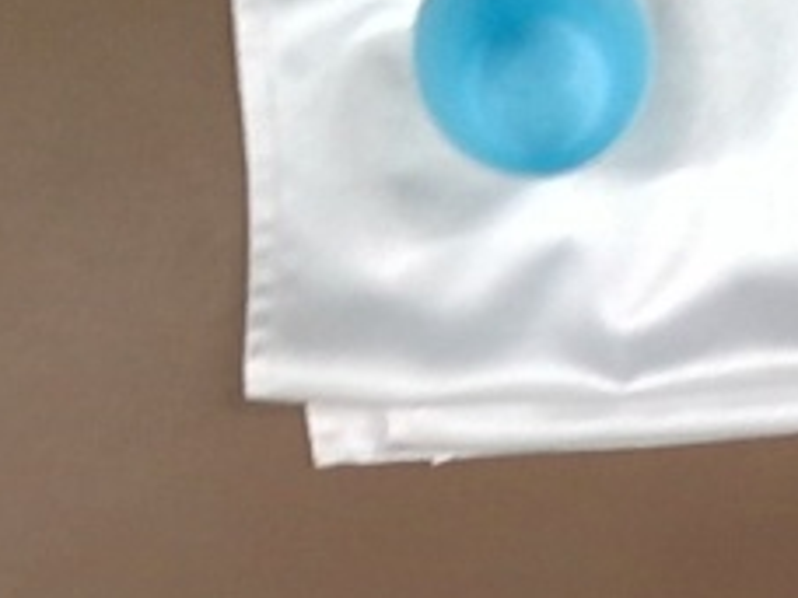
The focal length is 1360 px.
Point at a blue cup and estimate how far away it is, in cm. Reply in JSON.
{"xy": [533, 47], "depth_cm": 46.1}
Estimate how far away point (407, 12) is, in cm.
49.7
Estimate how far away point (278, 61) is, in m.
0.502
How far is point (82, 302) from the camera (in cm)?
52.0
